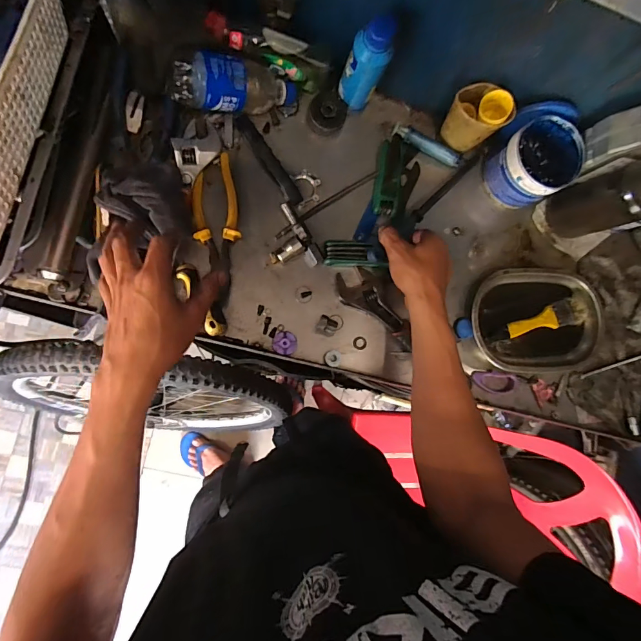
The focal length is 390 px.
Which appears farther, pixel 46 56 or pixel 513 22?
pixel 513 22

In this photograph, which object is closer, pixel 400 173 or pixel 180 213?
pixel 180 213

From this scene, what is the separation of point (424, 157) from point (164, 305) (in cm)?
46.5

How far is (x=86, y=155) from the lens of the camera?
0.491 m

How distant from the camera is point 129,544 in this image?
1.148 feet

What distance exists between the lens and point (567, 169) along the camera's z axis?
0.572 m

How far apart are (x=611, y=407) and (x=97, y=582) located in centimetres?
71.9

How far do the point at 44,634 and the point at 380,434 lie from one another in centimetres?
70.4

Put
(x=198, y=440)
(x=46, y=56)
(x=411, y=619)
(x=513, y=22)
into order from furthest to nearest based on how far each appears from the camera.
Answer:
(x=198, y=440), (x=513, y=22), (x=46, y=56), (x=411, y=619)

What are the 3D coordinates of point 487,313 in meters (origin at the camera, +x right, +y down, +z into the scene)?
(0.259, -0.011, 0.610)

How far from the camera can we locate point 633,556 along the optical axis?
69.3cm

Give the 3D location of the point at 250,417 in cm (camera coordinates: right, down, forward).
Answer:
(-20.7, 28.7, 116.1)

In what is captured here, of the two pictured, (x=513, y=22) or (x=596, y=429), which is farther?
(x=596, y=429)

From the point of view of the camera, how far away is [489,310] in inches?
24.03

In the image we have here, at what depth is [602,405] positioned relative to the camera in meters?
0.633

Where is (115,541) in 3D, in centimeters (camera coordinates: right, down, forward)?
(-17.2, 18.5, 33.0)

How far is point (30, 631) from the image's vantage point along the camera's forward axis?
0.282 m

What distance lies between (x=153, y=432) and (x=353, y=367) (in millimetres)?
1012

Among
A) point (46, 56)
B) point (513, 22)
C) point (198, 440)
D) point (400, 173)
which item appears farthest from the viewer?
point (198, 440)

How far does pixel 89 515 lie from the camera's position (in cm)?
31.4

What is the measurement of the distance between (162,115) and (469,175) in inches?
18.03

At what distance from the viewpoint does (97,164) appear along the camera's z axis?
49.7 cm

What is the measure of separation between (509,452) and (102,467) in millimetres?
1184
